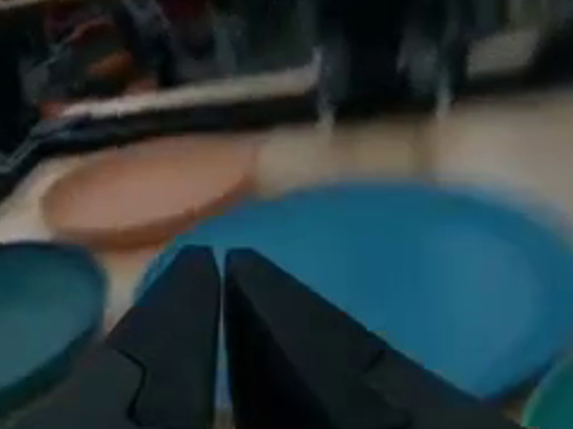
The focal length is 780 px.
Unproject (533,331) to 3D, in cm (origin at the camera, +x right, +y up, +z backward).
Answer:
(12.8, -6.1, -44.3)

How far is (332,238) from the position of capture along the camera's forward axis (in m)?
0.57

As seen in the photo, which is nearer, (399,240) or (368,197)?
(399,240)

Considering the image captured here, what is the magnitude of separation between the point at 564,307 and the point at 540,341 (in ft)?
0.11

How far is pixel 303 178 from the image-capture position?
2.298 feet

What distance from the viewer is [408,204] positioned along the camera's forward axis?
597mm

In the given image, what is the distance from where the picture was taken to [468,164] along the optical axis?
26.69 inches

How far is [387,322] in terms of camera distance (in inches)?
18.59

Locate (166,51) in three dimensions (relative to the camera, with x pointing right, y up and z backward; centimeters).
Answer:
(-54.7, 74.1, -344.8)

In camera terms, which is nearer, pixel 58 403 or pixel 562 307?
pixel 58 403

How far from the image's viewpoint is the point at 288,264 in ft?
1.79

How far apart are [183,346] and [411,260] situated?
1.531ft

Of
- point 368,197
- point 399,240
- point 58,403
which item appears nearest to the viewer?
point 58,403

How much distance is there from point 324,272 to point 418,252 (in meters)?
0.06

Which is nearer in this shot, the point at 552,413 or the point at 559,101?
the point at 552,413

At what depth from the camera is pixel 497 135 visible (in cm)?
72.6

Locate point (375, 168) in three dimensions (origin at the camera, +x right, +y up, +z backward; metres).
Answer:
(0.074, 0.041, -0.695)

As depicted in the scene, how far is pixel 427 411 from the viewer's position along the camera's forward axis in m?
0.07

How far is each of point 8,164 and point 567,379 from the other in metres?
0.59

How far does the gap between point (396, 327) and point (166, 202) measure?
0.29 m

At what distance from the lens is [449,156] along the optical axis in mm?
694

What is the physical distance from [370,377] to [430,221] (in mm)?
510

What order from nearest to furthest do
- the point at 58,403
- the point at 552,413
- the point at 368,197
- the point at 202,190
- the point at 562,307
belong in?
the point at 58,403
the point at 552,413
the point at 562,307
the point at 368,197
the point at 202,190
